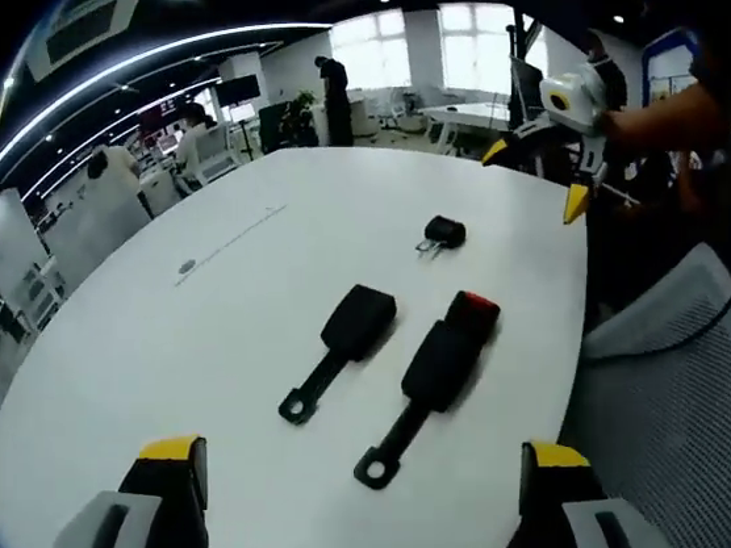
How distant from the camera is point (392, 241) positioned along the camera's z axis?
403 millimetres

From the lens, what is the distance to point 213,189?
754 mm

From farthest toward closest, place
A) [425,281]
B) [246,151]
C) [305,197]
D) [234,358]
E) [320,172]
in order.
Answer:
1. [246,151]
2. [320,172]
3. [305,197]
4. [425,281]
5. [234,358]

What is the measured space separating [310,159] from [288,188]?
22.9cm

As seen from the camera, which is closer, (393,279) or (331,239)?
(393,279)

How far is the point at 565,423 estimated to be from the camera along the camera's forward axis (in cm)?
18.6

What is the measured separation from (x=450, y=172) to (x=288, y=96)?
5.067 metres

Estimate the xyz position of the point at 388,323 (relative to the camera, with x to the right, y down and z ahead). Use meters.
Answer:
(0.024, 0.052, 0.285)

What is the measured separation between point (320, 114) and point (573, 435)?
3.503m

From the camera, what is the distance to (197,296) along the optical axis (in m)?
0.365

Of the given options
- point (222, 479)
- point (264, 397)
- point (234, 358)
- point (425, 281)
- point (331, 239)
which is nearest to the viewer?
point (222, 479)

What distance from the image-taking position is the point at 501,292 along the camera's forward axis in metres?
0.306

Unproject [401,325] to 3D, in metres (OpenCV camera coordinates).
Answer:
(0.038, 0.053, 0.286)

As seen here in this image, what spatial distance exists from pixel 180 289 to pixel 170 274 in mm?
77

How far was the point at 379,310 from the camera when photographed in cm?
27.5

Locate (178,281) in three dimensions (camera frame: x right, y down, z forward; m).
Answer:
(-0.323, 0.005, 0.403)

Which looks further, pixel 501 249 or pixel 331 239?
pixel 331 239

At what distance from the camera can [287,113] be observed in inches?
107.08

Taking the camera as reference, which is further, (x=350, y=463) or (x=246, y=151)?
(x=246, y=151)

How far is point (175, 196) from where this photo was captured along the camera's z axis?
2.514 metres

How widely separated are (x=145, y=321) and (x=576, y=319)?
609mm

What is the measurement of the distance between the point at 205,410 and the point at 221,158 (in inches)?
119.70

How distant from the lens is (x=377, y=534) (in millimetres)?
136
